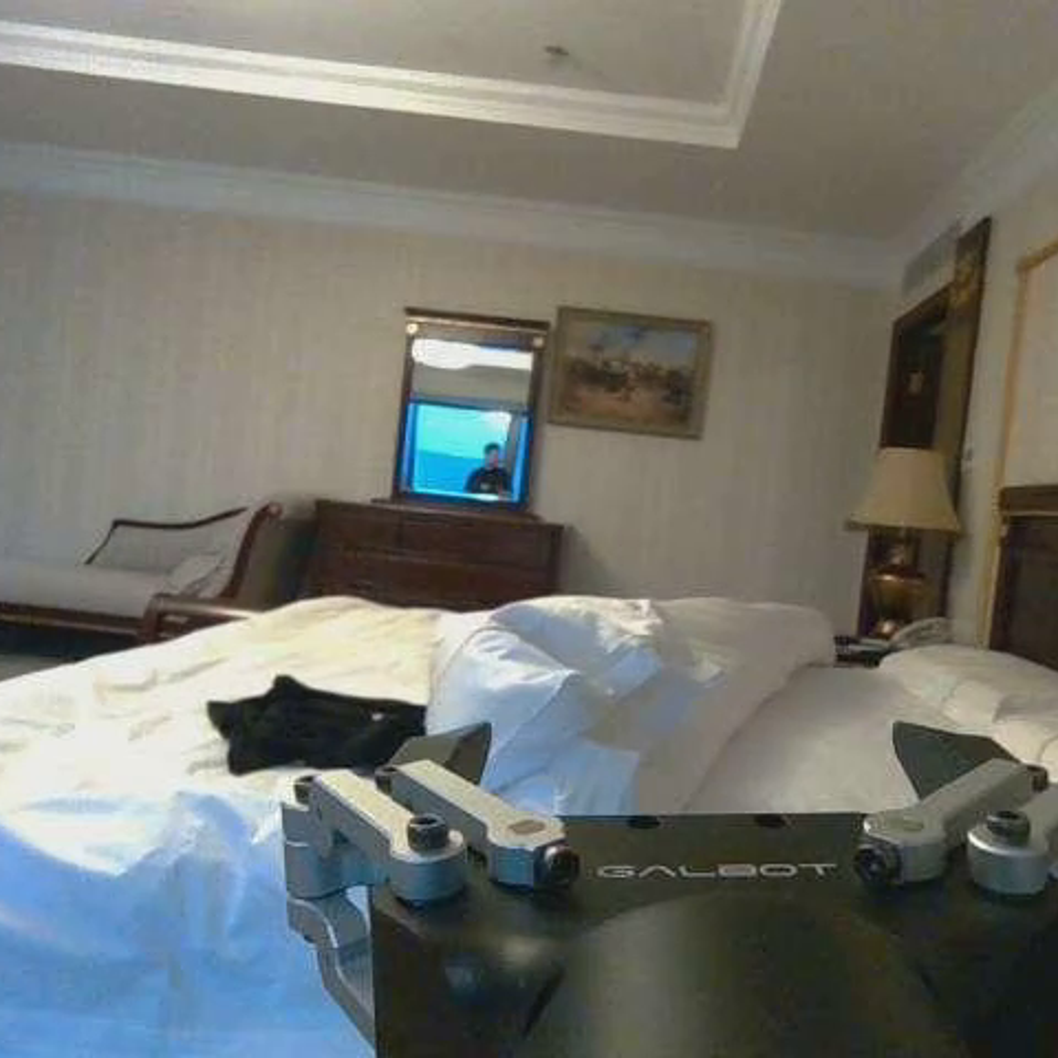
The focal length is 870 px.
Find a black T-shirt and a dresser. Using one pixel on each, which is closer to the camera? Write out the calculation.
Black T-shirt: at (490, 479), depth ~ 441.7 cm
Dresser: at (386, 552), depth ~ 397.2 cm
Comparison: 397.2 < 441.7
Answer: dresser
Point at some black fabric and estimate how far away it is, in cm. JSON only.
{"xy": [294, 726], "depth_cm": 121.4}
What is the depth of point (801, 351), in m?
4.473
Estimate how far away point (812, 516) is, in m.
4.495
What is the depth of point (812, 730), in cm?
181.1
